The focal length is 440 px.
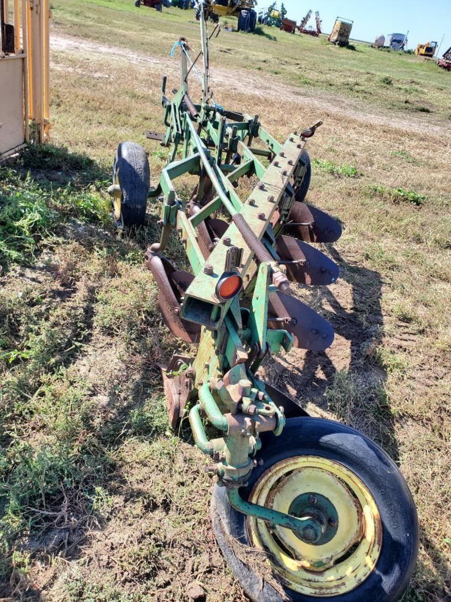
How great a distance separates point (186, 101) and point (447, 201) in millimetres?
5018

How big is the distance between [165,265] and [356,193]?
200 inches

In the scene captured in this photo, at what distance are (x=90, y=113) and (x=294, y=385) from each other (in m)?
7.03

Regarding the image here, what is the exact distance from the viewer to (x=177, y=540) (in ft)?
7.73

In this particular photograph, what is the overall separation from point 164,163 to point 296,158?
3.38m

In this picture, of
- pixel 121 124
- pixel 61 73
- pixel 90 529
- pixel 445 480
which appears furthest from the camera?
pixel 61 73

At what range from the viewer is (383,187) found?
7.53m

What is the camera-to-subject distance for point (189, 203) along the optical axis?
12.9 feet

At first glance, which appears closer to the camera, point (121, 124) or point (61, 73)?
point (121, 124)

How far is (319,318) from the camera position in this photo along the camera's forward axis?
3.42 meters

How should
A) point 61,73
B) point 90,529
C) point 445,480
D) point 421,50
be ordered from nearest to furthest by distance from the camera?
point 90,529 < point 445,480 < point 61,73 < point 421,50

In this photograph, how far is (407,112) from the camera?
52.1 feet

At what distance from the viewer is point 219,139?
4.42m

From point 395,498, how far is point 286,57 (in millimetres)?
26699

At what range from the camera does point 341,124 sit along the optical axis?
12.1m

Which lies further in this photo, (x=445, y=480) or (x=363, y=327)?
(x=363, y=327)

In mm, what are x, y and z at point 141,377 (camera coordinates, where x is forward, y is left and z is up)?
(3258, 618, -565)

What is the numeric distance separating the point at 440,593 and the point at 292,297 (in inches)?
78.2

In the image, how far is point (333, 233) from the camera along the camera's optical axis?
15.7ft

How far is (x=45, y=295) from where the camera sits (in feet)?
12.4

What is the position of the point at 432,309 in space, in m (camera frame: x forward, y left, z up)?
(4.59, -2.15, -0.09)

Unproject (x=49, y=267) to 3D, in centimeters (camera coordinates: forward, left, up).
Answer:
(414, 165, 31)

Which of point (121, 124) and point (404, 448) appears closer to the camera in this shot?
point (404, 448)
